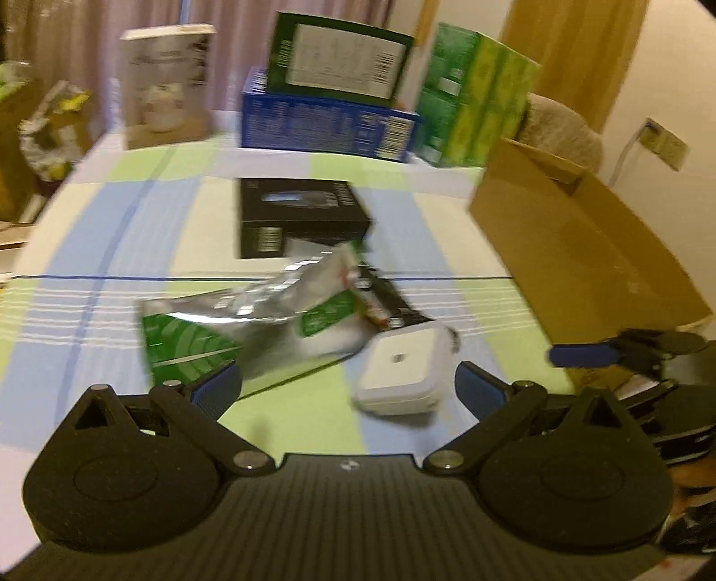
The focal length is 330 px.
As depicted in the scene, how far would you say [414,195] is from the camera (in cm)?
46.9

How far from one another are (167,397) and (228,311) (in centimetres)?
13.1

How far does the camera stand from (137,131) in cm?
39.1

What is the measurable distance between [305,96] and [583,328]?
461mm

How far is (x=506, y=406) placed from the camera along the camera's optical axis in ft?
0.26

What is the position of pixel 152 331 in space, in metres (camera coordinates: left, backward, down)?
(0.126, -0.187, 0.031)

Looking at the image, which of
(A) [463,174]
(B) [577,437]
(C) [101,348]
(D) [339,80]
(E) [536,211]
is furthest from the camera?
(A) [463,174]

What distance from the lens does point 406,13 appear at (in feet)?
3.02

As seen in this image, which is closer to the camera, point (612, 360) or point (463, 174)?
point (612, 360)

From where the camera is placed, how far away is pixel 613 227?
401 mm

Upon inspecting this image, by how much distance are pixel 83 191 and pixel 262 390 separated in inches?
14.15

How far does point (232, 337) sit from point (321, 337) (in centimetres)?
6.2

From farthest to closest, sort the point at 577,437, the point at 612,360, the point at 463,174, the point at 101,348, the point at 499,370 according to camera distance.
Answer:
1. the point at 463,174
2. the point at 499,370
3. the point at 101,348
4. the point at 612,360
5. the point at 577,437

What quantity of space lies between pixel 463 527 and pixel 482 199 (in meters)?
0.46

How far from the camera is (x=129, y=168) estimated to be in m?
0.37

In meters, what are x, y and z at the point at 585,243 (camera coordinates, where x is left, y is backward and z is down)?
(-0.231, -0.268, -0.039)

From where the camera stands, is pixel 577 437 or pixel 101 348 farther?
pixel 101 348

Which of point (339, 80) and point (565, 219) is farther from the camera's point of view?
point (339, 80)

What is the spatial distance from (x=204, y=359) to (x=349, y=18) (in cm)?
142.6

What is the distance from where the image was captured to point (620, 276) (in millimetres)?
228

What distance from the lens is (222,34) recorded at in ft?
3.34

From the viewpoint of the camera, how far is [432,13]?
752mm

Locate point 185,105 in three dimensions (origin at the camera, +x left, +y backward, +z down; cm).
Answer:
(24.3, -40.3, -26.4)
